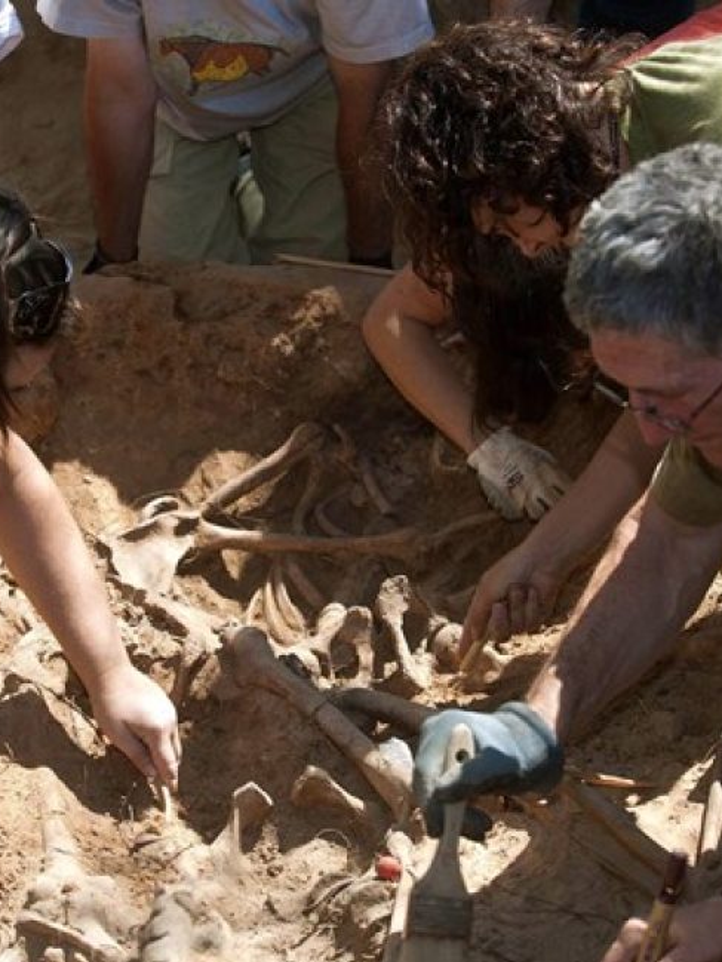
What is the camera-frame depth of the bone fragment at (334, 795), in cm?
390.4
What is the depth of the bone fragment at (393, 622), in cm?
450.8
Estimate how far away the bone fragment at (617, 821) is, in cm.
355.7
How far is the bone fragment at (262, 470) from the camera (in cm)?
500.4
